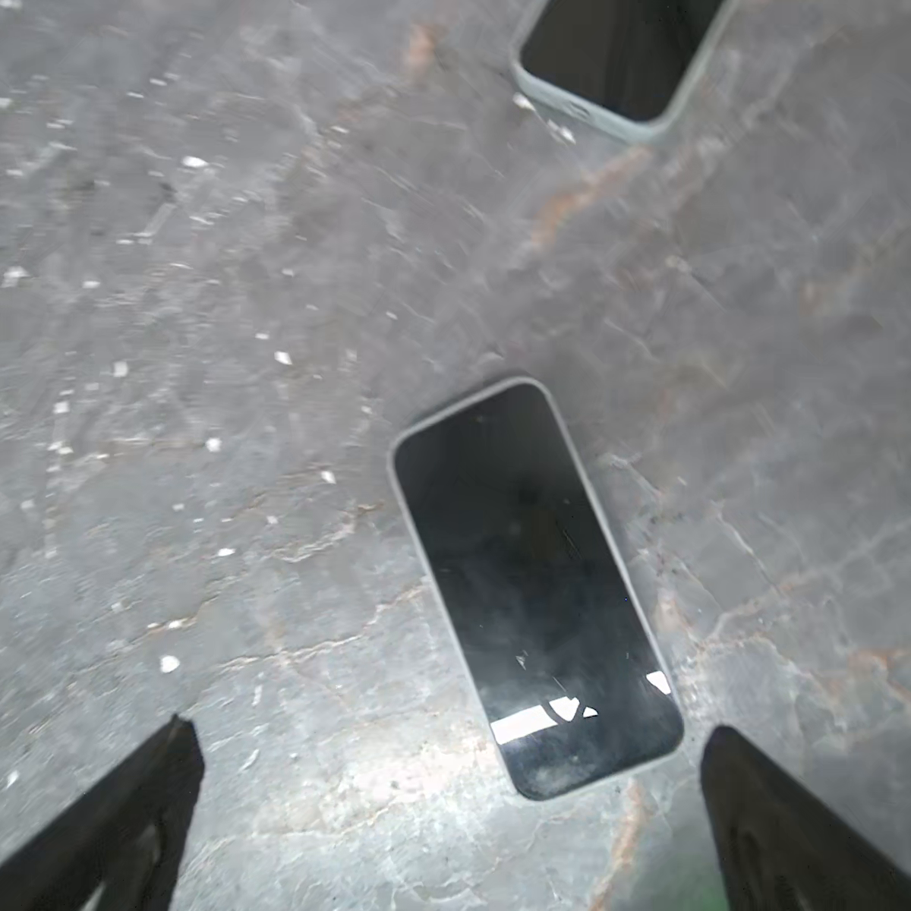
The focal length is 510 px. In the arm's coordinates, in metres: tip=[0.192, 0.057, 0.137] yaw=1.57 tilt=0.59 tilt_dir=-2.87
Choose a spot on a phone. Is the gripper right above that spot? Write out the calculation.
Phone: pixel (520, 555)
Where the gripper would land: (497, 617)
Offset right in the image ≈ 0.010 m
Offset up in the image ≈ 0.023 m
Image right, in the arm's axes = (cos(yaw), sin(yaw)) = (cos(1.57), sin(1.57)) = (0.001, 1.000)
Image up, in the arm's axes = (-sin(yaw), cos(yaw)) = (-1.000, 0.001)
Move = offset right × image right + offset up × image up = 0.010 × (0.001, 1.000) + 0.023 × (-1.000, 0.001) = (-0.023, 0.010) m
New position = tip + move = (0.192, 0.057) + (-0.023, 0.010) = (0.169, 0.067) m
Distance to move = √((-0.023)² + 0.010²) = 0.025 m
Lined up (within 0.02 m)? 0.025 ≥ 0.02, so no
